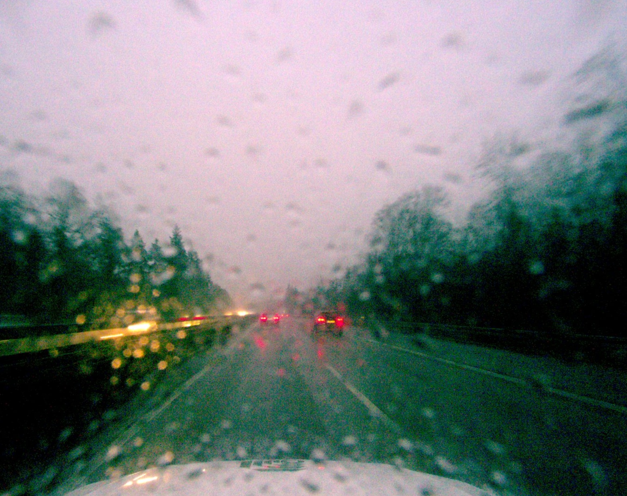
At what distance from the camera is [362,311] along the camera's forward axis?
141 ft

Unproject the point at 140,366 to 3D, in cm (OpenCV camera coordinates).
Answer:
(-396, 264, 833)

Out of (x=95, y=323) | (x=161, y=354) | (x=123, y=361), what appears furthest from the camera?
(x=161, y=354)

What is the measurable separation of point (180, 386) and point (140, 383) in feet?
2.80

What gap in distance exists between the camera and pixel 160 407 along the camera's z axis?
19.4ft

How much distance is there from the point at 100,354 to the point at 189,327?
442 inches

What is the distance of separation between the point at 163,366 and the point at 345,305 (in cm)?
1558

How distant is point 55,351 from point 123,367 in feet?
6.65

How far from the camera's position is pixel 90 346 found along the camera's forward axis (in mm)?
8365

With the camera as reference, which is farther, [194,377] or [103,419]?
[194,377]

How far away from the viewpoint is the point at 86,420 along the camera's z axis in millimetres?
4982

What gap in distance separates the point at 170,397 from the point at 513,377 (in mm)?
7632

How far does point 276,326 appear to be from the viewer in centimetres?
3583

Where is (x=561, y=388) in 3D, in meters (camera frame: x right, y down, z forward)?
(4.72, 2.68, 7.84)

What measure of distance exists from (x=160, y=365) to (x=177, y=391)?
3096 mm

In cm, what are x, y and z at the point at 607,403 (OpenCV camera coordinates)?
(472, 250, 666)

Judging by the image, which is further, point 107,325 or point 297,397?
point 107,325

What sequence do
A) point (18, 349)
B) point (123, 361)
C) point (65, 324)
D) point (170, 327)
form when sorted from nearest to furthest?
point (18, 349) → point (65, 324) → point (123, 361) → point (170, 327)

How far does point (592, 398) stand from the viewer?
707cm

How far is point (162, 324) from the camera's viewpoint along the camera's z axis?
45.4 feet

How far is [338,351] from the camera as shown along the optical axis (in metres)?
24.1

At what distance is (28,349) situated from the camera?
594 cm

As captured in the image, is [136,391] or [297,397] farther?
[136,391]
